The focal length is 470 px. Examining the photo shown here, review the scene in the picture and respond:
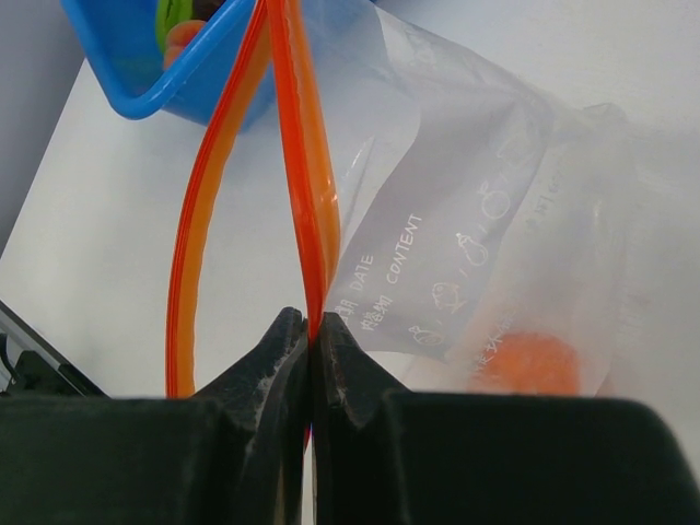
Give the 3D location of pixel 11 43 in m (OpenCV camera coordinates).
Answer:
(-0.432, -0.280, 0.566)

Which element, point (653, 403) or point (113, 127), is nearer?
point (653, 403)

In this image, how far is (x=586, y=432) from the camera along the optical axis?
1.35 inches

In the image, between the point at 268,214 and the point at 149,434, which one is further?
the point at 268,214

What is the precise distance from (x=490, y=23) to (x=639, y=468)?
0.415m

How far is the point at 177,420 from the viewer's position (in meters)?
0.036

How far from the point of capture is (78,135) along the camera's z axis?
58.5cm

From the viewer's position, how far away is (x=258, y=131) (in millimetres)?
459

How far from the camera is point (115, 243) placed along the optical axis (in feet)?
1.703

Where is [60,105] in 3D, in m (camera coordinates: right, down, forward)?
(-0.413, -0.224, 0.640)

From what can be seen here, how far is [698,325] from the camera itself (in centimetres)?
29.3

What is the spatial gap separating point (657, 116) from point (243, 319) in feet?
1.153

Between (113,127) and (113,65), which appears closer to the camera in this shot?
(113,65)

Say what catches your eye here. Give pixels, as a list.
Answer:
- zipper [301, 164]
- zip-top bag [470, 208]

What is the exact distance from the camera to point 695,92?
0.316m

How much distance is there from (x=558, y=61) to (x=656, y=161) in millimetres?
101

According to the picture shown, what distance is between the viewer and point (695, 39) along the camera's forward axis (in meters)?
0.321

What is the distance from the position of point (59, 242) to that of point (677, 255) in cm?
62.2
